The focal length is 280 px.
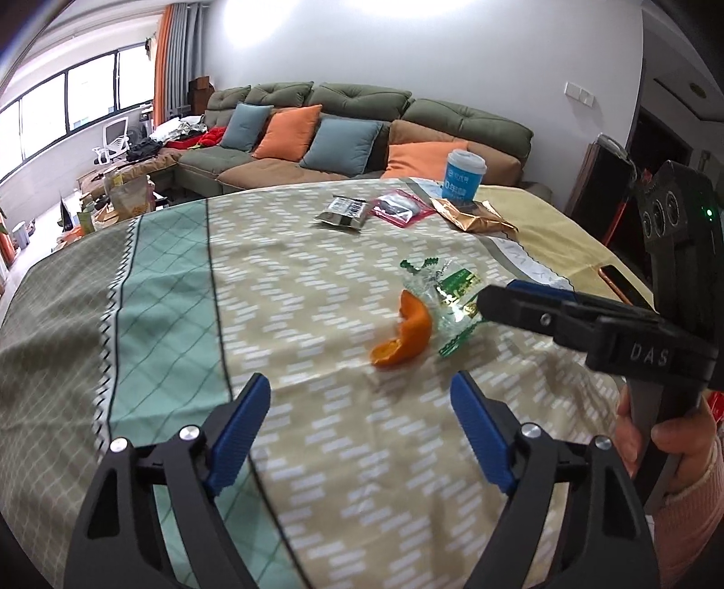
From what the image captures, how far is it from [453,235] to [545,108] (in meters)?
1.472

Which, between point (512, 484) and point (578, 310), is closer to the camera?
point (512, 484)

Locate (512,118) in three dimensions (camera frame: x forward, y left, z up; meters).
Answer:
(1.114, -0.818, 1.001)

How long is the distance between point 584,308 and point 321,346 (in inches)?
5.69

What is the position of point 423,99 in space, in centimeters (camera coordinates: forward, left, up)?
(125.0, -34.3, 114.4)

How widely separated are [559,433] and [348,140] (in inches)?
59.22

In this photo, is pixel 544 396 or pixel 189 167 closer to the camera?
pixel 544 396

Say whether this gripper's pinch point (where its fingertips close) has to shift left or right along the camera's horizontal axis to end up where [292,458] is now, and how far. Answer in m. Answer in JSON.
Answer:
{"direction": "left", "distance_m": 0.033}

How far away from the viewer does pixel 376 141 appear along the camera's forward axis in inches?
51.56

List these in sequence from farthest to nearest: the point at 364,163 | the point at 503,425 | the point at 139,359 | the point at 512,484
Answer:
the point at 364,163
the point at 139,359
the point at 503,425
the point at 512,484

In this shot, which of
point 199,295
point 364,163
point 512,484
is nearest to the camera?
point 512,484

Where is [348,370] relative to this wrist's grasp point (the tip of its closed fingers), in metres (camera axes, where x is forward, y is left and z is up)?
(0.026, 0.008, -0.005)

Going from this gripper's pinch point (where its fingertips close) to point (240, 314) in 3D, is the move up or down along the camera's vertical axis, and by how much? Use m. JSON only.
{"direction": "up", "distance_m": 0.026}

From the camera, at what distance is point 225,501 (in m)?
0.092

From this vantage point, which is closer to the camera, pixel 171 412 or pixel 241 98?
pixel 171 412

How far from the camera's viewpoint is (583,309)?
9.2 centimetres

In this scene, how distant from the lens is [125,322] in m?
0.146

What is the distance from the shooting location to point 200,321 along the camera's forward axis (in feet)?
0.553

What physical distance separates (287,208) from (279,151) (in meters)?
1.517

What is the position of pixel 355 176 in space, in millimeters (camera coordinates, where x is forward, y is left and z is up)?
(1307, 37, 629)

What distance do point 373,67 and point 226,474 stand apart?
6.674 ft

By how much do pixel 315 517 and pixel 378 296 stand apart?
15.5 cm

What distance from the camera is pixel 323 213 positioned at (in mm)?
279

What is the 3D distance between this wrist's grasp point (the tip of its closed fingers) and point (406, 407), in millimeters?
37

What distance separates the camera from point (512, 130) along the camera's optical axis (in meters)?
1.047

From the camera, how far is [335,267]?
23.0 centimetres

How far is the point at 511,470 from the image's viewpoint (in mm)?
60
